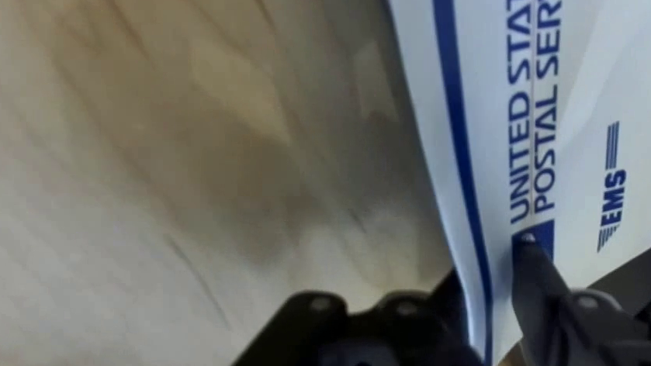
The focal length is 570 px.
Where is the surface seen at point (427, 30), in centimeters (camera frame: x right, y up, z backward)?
(2.0, 3.0, -11.3)

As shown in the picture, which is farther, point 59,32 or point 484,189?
point 484,189

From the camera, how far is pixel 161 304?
0.440ft

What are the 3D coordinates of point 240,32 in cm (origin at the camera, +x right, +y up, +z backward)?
(-1.7, 3.0, -11.9)

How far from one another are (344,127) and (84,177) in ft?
0.19

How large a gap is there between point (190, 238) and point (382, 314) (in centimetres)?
4.7

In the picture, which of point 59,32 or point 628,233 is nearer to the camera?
point 59,32

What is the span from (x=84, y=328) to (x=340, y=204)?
0.211 ft

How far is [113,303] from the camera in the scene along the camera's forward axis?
0.421ft

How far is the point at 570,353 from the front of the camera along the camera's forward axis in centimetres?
11.1

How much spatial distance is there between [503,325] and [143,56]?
8.8cm

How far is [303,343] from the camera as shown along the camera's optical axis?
0.354 ft

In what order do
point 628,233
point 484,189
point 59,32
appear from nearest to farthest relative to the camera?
point 59,32 → point 484,189 → point 628,233

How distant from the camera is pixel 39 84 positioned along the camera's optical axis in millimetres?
106

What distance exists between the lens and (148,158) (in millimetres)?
120

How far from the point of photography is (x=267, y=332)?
0.369ft

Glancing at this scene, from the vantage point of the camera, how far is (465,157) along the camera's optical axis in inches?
5.15

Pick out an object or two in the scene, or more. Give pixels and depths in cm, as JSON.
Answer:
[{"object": "white paper", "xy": [611, 83], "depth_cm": 15.0}]
